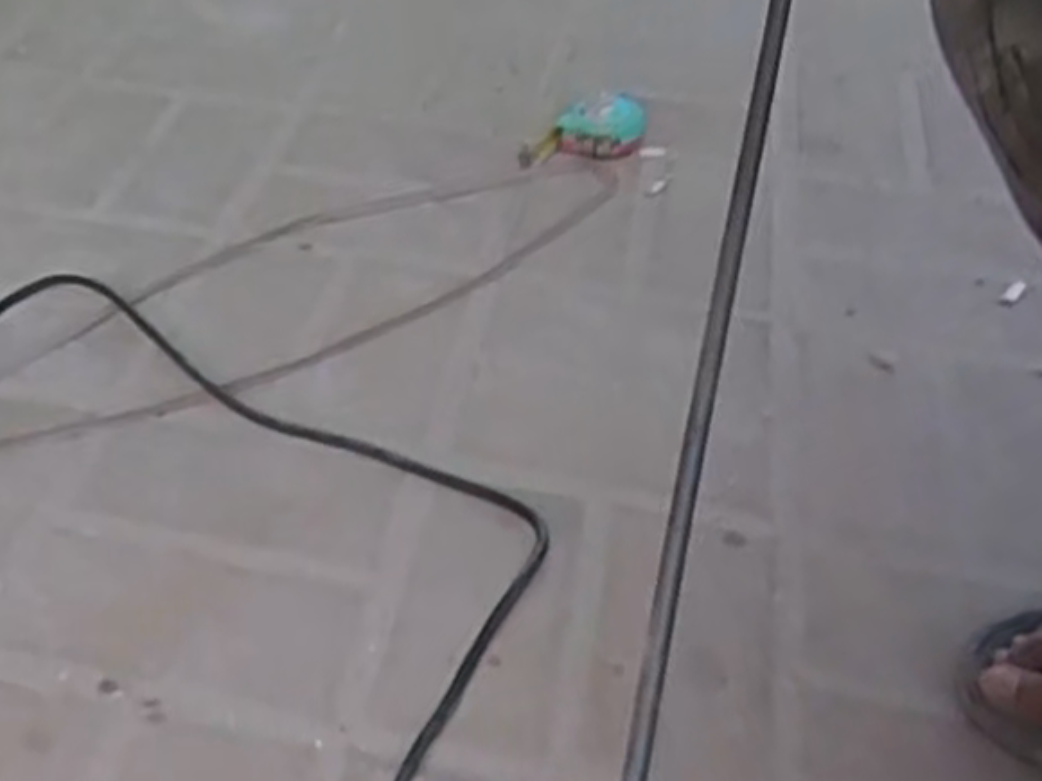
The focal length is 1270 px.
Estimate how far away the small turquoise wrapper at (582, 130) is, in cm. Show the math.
Endpoints: (521, 147), (645, 134)
True size: about 10.4 cm
Apparent size = sqrt((645 - 521)^2 + (147 - 134)^2) = 125 px
Distance from the camera = focal length * true size / apparent size = 1270 * 10.4 / 125 = 105.7 cm
